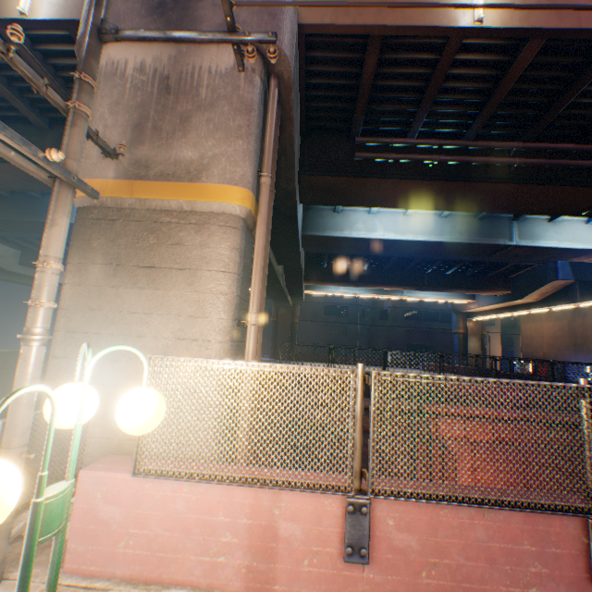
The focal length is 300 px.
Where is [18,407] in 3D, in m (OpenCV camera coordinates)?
(-2.78, 1.12, 2.97)

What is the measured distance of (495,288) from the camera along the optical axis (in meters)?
25.3

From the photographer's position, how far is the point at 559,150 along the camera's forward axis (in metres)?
9.14

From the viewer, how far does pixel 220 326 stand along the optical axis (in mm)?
4867

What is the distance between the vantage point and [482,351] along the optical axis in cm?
3438

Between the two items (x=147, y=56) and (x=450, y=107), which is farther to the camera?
(x=450, y=107)

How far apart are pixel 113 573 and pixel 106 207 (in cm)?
511

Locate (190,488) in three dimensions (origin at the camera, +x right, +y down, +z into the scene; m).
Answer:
(-1.10, 2.00, 3.07)

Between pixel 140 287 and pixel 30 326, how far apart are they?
6.40ft

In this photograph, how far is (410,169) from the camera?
9.53 meters

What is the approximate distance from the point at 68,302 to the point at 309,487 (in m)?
4.82

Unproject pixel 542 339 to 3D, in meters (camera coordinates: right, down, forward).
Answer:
(24.75, 4.32, 29.72)

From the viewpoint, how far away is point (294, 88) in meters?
6.58

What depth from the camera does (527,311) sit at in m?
25.7

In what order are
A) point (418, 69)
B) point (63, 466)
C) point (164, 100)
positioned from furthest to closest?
point (418, 69) → point (164, 100) → point (63, 466)

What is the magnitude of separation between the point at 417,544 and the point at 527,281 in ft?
87.7

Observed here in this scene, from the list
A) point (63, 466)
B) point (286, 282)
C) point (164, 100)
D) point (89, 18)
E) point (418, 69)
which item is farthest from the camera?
point (286, 282)

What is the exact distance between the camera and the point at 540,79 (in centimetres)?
768

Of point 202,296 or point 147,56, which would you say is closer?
point 202,296

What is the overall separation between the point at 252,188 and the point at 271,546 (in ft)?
16.7

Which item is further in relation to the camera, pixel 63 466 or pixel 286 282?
pixel 286 282

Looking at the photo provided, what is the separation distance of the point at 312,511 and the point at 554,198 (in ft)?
40.6

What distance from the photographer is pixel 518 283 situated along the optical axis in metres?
24.3
